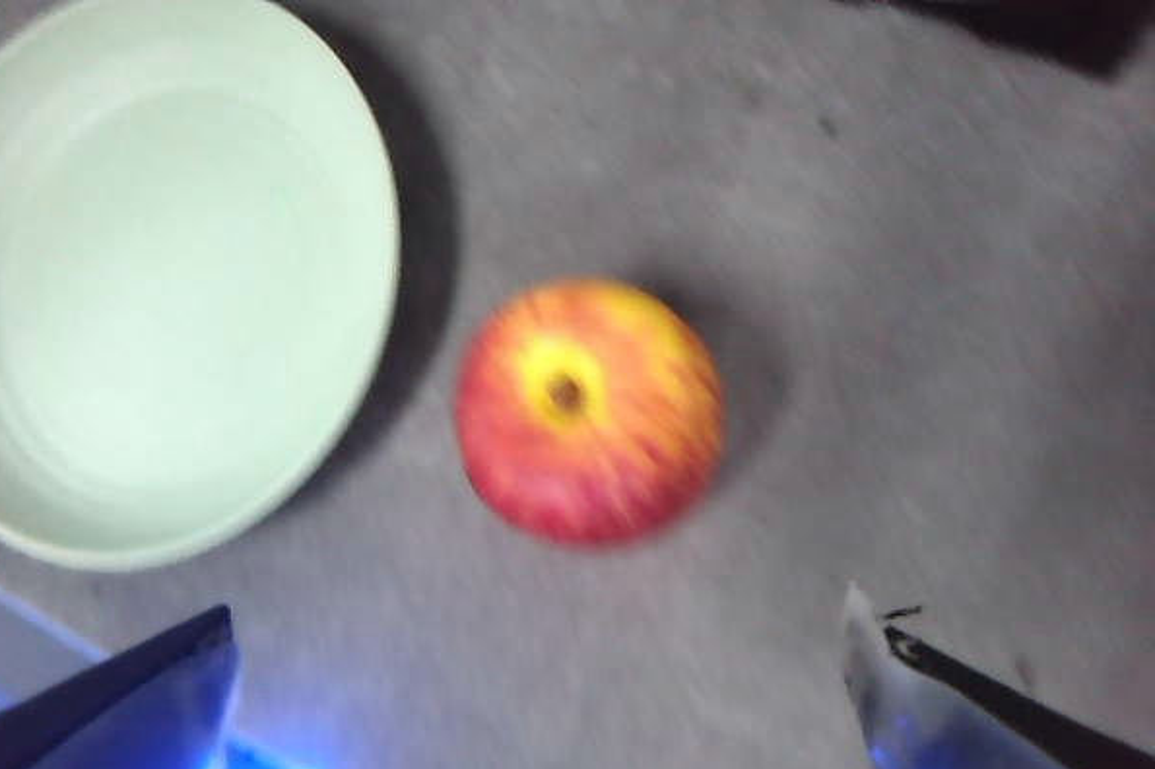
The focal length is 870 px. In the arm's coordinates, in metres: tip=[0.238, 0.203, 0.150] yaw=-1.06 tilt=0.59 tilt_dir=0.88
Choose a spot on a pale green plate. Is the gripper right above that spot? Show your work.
Pale green plate: pixel (156, 193)
Where the gripper would land: (651, 624)
Offset right in the image ≈ -0.182 m
Offset up in the image ≈ 0.156 m
Image right, in the arm's axes = (cos(yaw), sin(yaw)) = (cos(-1.06), sin(-1.06)) = (0.489, -0.872)
Image up, in the arm's axes = (-sin(yaw), cos(yaw)) = (0.872, 0.489)
Move = offset right × image right + offset up × image up = -0.182 × (0.489, -0.872) + 0.156 × (0.872, 0.489) = (0.047, 0.235) m
Goal = tip + move = (0.238, 0.203) + (0.047, 0.235) = (0.285, 0.438) m
Length of the move = √(0.047² + 0.235²) = 0.240 m
Lined up (within 0.02 m)? 0.240 ≥ 0.02, so no
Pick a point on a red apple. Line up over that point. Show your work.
Red apple: pixel (593, 393)
Where the gripper would land: (651, 624)
Offset right in the image ≈ -0.007 m
Offset up in the image ≈ 0.057 m
Image right, in the arm's axes = (cos(yaw), sin(yaw)) = (cos(-1.06), sin(-1.06)) = (0.489, -0.872)
Image up, in the arm's axes = (-sin(yaw), cos(yaw)) = (0.872, 0.489)
Move = offset right × image right + offset up × image up = -0.007 × (0.489, -0.872) + 0.057 × (0.872, 0.489) = (0.046, 0.034) m
Goal = tip + move = (0.238, 0.203) + (0.046, 0.034) = (0.284, 0.237) m
Length of the move = √(0.046² + 0.034²) = 0.057 m
Lined up already (within 0.02 m)? 0.057 ≥ 0.02, so no
